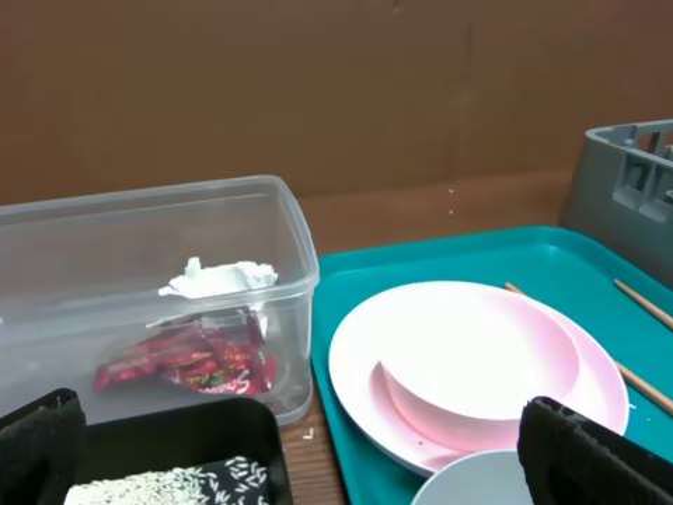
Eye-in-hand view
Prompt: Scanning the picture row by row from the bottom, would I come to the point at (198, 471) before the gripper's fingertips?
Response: yes

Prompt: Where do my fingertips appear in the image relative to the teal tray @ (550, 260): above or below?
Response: below

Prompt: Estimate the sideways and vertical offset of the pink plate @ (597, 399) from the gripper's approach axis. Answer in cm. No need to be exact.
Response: right: 18 centimeters / down: 13 centimeters

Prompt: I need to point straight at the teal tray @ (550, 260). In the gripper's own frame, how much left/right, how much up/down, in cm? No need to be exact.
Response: right: 24 centimeters / down: 13 centimeters

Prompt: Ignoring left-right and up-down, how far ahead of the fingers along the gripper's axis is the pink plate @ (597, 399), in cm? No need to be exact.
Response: approximately 14 centimeters

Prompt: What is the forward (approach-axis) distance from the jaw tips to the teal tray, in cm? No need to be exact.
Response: approximately 33 centimeters

